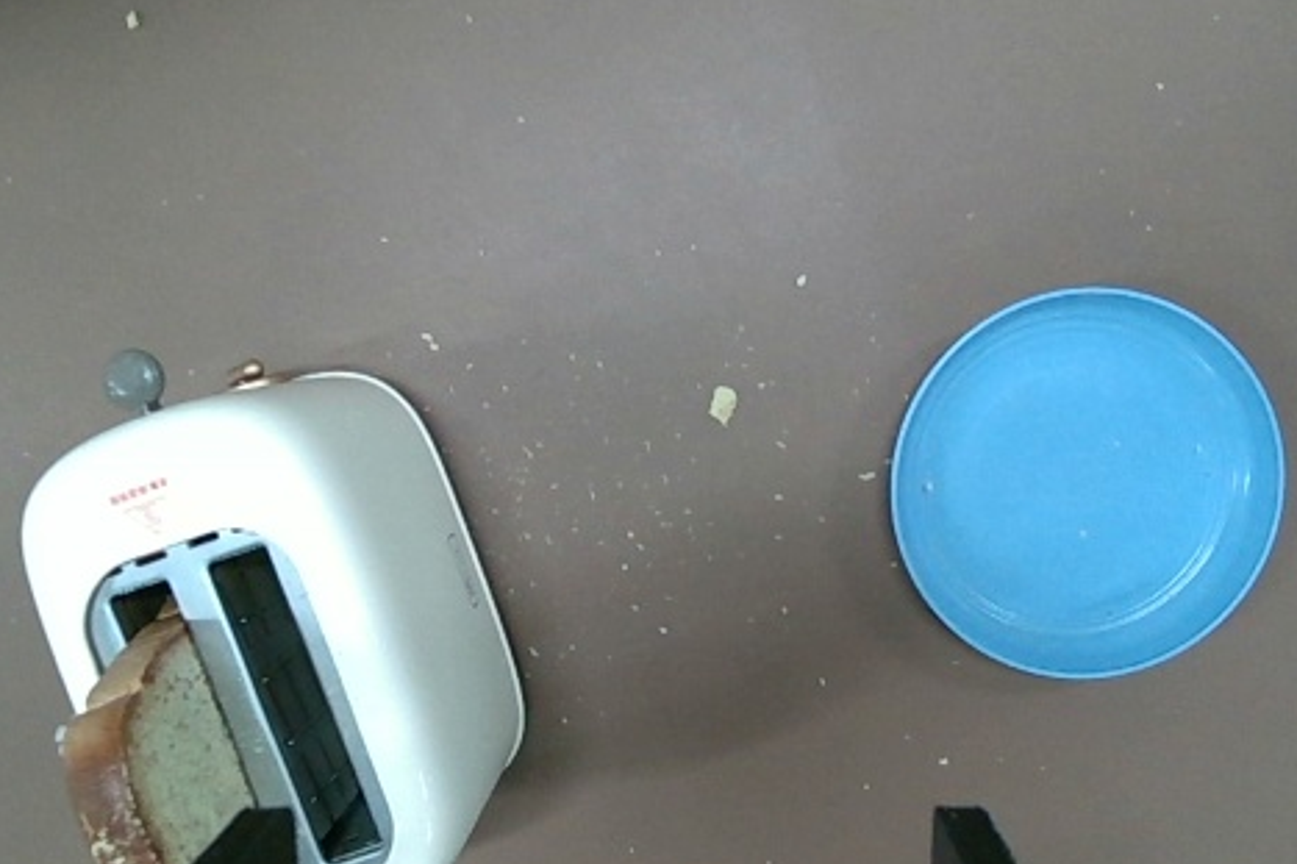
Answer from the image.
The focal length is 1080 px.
What would the coordinates of the toaster be in the camera's reference frame (x right, y down, z forward), in millimeters? (-154, 32, 406)
